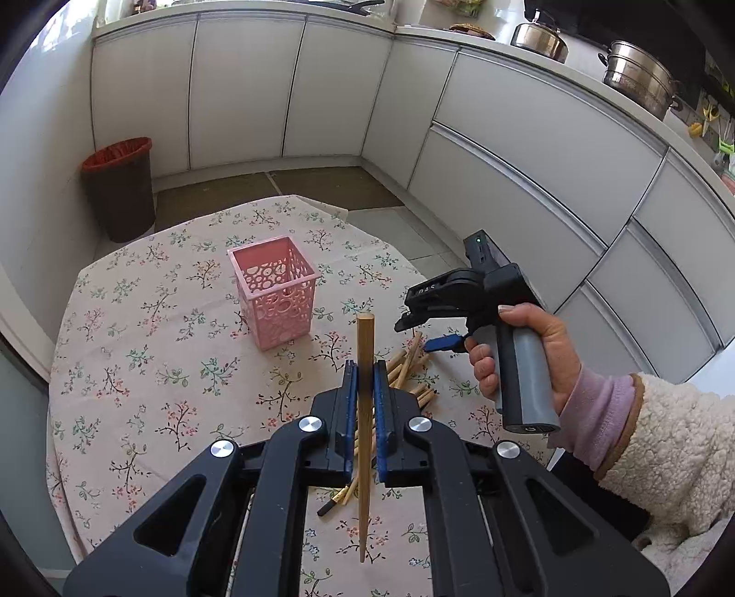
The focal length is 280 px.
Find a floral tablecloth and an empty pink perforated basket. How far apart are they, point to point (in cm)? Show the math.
Floral tablecloth: pixel (138, 368), depth: about 24.9 cm
Empty pink perforated basket: pixel (276, 294), depth: about 25.1 cm
Difference in the image plane: about 20.8 cm
Depth difference = 25.1 - 24.9 = 0.2 cm
Straight-line distance = sqrt(difference in the image plane^2 + depth difference^2) = sqrt(20.8^2 + 0.2^2) = 20.8 cm
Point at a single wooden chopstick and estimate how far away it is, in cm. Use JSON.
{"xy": [366, 340], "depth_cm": 12.1}
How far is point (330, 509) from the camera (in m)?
0.217
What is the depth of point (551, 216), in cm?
63.4
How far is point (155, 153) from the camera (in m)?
0.744
